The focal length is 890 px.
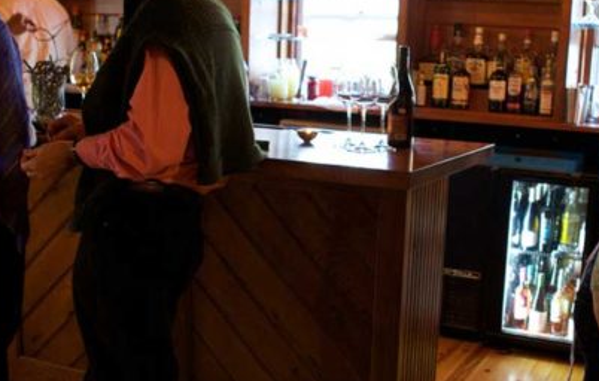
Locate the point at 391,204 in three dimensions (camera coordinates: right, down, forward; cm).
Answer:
(24, 4, 235)

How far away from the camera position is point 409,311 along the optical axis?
245cm

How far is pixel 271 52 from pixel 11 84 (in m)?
2.95

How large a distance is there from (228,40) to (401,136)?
0.85 meters

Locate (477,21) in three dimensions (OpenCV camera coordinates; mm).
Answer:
(940, -893, 4666)

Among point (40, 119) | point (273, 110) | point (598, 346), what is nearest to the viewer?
point (598, 346)

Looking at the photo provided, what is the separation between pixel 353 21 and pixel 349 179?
3.02m

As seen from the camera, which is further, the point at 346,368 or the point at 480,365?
the point at 480,365

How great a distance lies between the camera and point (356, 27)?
515 cm

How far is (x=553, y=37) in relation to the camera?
4.48 metres

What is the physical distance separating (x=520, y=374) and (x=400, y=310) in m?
1.44

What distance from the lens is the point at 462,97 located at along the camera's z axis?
4470 mm

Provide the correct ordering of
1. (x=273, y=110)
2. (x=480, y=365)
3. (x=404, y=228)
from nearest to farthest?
1. (x=404, y=228)
2. (x=480, y=365)
3. (x=273, y=110)

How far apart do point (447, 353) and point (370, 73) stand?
1.56m

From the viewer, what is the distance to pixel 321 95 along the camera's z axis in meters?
5.13

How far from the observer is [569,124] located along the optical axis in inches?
162

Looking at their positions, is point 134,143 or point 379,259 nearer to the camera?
point 134,143

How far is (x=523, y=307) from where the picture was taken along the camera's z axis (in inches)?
156

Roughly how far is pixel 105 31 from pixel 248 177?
3595 millimetres

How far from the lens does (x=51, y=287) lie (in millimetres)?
3024

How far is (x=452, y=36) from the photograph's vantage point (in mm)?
4676

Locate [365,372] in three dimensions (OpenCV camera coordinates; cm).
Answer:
(19, 51, 249)

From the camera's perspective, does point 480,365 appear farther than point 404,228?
Yes
